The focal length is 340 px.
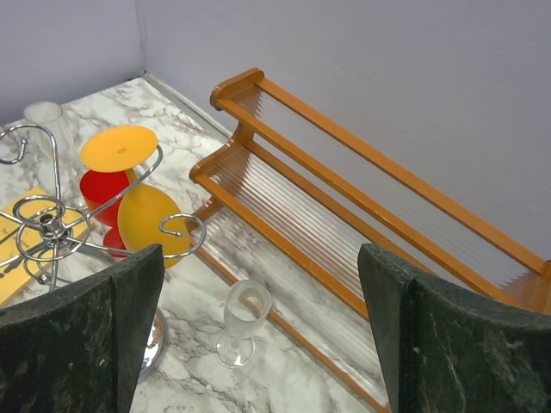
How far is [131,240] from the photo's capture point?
39.1 cm

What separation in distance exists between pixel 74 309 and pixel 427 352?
88mm

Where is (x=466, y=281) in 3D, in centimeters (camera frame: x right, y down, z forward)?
(20.9, 8.2, 37.2)

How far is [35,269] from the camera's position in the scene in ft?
1.86

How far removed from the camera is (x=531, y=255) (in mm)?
416

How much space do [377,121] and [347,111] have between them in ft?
0.20

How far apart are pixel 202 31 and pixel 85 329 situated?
80.2 centimetres

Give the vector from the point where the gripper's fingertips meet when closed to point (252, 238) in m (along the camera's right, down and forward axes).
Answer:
(-0.044, 0.045, 0.552)

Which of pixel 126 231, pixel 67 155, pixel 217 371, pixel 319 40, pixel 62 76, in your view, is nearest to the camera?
pixel 126 231

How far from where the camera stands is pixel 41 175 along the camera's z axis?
0.70 meters

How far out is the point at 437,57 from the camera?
18.50 inches

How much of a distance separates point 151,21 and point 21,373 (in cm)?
98.0

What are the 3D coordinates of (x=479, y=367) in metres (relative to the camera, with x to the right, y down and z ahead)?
(0.039, 0.031, 0.064)

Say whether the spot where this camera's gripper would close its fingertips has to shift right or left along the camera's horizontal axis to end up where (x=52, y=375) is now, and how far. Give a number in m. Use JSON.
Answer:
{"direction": "left", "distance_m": 0.042}

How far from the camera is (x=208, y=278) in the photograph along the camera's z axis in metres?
0.63

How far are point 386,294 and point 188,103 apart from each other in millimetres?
911

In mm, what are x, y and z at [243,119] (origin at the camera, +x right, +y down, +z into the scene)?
(-47, -123, 469)

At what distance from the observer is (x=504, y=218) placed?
1.733 feet

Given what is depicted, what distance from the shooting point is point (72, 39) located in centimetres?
79.5

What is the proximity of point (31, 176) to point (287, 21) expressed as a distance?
595mm

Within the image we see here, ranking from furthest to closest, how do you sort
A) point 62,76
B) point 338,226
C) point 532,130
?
1. point 62,76
2. point 338,226
3. point 532,130

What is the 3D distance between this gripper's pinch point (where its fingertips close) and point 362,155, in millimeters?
368

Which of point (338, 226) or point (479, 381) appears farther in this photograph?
point (338, 226)

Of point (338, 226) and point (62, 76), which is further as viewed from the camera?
point (62, 76)

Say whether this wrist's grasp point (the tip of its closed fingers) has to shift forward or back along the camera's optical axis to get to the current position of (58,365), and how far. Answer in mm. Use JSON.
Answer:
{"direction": "back", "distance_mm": 74}

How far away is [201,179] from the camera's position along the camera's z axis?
561 millimetres

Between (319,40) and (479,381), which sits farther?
(319,40)
